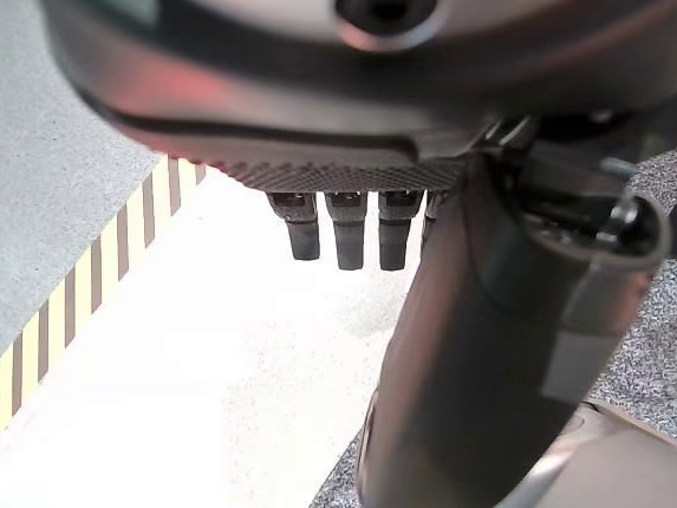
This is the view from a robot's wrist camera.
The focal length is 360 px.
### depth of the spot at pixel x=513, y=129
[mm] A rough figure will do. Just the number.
59

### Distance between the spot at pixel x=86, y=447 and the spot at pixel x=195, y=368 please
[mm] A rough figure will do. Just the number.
210

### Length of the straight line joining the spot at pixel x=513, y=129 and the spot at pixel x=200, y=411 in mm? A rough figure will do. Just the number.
595

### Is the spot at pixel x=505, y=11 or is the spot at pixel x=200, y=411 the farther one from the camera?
spot at pixel x=200, y=411

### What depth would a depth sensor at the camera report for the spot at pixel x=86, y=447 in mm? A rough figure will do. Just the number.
570

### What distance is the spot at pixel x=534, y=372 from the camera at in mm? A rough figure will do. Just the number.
70

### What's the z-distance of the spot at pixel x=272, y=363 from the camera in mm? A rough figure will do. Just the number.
532

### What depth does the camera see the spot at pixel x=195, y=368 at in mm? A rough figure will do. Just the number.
558

